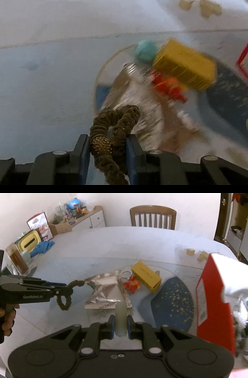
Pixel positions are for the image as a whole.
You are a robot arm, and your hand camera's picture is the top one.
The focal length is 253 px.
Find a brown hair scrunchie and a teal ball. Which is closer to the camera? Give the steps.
Brown hair scrunchie: at (115, 152), depth ≈ 14.0 cm
Teal ball: at (146, 50), depth ≈ 32.1 cm
Comparison: 14.0 < 32.1
Answer: brown hair scrunchie
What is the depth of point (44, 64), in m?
0.293
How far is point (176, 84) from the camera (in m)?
0.293
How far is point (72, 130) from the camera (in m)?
0.239
